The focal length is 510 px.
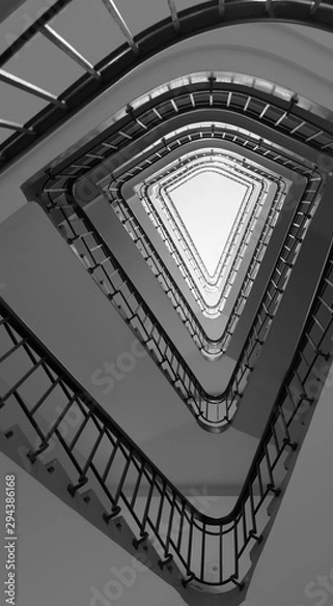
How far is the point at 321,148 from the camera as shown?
6334 millimetres

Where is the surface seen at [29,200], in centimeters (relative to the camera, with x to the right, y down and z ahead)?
(-140, -105, 520)

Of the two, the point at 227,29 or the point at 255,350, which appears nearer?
the point at 227,29

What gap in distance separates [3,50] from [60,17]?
44 cm

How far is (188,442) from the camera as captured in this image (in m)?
7.51

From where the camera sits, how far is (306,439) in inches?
134

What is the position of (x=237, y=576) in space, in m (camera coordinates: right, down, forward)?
(0.52, 2.00, 3.72)

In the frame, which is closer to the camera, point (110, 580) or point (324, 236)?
point (110, 580)

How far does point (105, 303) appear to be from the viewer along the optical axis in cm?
611

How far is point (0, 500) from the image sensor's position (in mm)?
3116

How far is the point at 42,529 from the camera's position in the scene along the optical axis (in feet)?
10.7

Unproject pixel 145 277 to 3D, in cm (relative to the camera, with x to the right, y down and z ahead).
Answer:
(-35, -44, 863)

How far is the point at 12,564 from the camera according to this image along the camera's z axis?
3.31 metres

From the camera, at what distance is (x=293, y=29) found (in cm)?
401

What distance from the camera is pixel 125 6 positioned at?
370cm

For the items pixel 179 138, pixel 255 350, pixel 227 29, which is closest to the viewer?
pixel 227 29

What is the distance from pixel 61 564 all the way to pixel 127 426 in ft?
12.8

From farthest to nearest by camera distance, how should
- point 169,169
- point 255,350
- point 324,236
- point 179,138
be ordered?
point 169,169 → point 179,138 → point 255,350 → point 324,236

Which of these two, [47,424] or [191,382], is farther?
[191,382]

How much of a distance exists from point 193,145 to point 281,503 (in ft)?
25.5

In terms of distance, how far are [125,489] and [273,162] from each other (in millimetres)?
5761

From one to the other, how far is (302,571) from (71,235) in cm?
427

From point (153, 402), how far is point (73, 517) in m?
3.90
